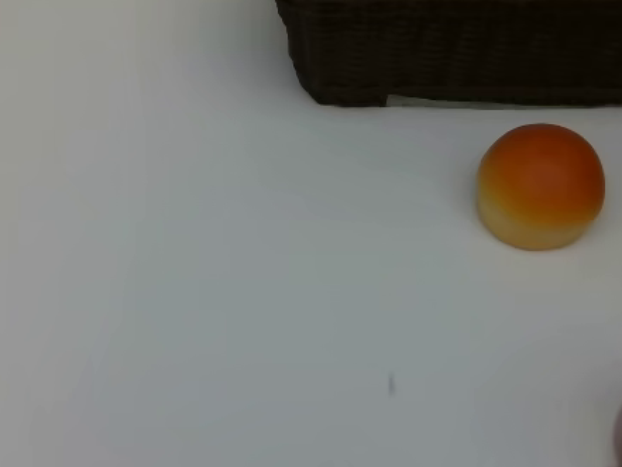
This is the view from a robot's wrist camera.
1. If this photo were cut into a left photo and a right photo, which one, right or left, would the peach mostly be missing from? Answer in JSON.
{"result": "left"}
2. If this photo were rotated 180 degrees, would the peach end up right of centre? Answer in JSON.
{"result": "no"}
